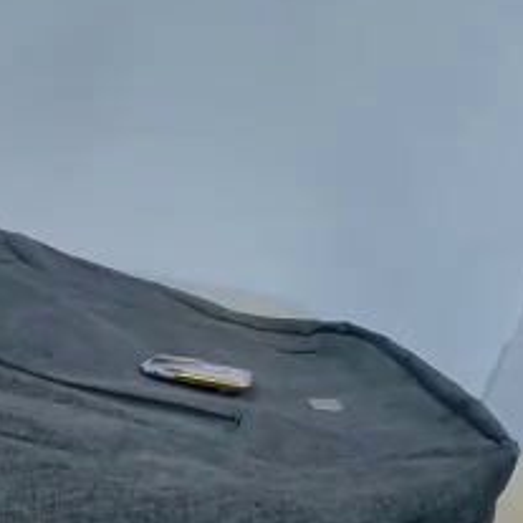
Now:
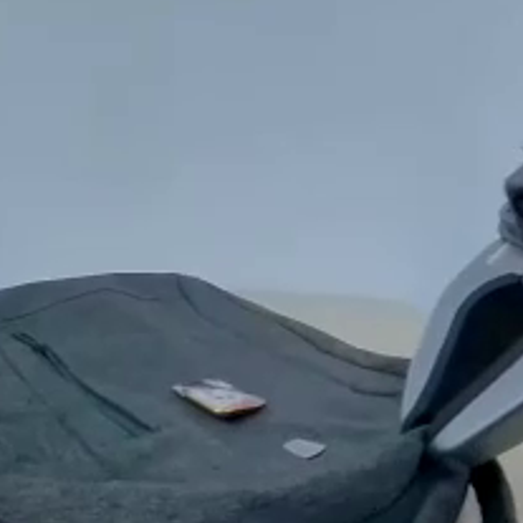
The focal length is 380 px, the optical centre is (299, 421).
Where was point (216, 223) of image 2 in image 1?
[93, 189]
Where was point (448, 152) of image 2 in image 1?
[362, 152]
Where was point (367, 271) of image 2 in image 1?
[259, 266]
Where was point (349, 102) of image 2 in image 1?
[266, 80]
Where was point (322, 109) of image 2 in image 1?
[234, 82]
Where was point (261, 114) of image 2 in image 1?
[165, 76]
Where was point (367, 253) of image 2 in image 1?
[261, 246]
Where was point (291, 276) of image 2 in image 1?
[173, 261]
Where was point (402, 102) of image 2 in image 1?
[323, 91]
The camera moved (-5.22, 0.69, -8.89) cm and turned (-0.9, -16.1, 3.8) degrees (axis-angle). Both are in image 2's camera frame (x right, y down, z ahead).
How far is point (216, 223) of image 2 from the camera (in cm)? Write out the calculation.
Match in image 1: (93, 189)
Lens distortion: too large to triangulate
Estimated depth ≈ 79.3 cm
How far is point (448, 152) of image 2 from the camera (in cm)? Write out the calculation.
Match in image 1: (362, 152)
Lens distortion: too large to triangulate
Estimated depth ≈ 79.0 cm
